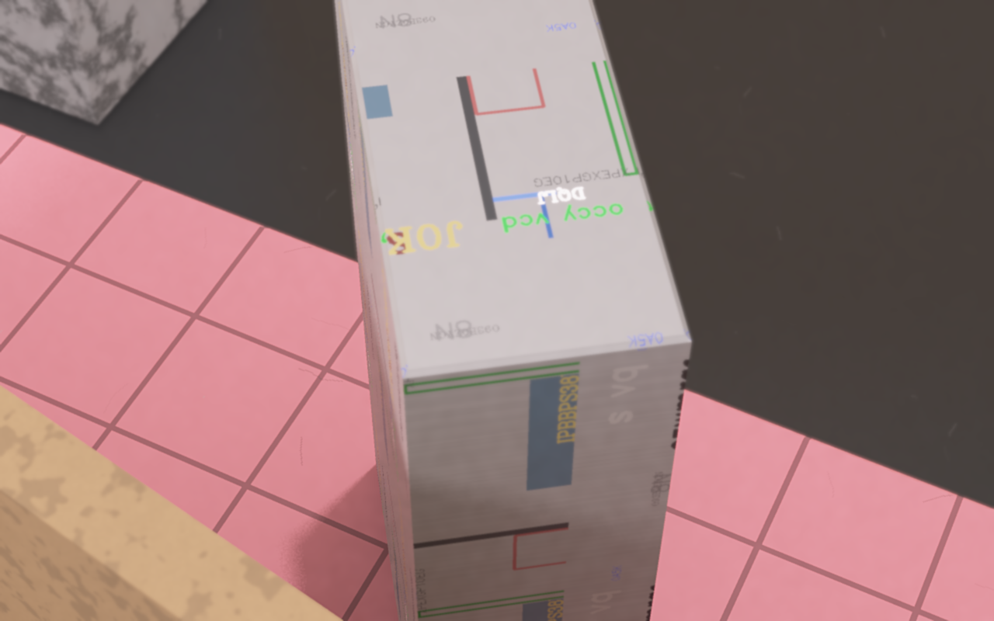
(1) which one closer to camera, the spot at 738,514 or the spot at 359,196? Use a full sentence.
Solution: Looking at the spot at 738,514 and the spot at 359,196, the camera sits closer to the spot at 359,196.
(2) What's the depth to the spot at 102,76? Use a full sentence.
Solution: Measured from the camera, the spot at 102,76 is 157.2 cm away.
(3) Depth of the spot at 443,546 from the viewer? Use a full sentence.
Solution: From the viewpoint of this photo, the spot at 443,546 is 26.0 cm away.
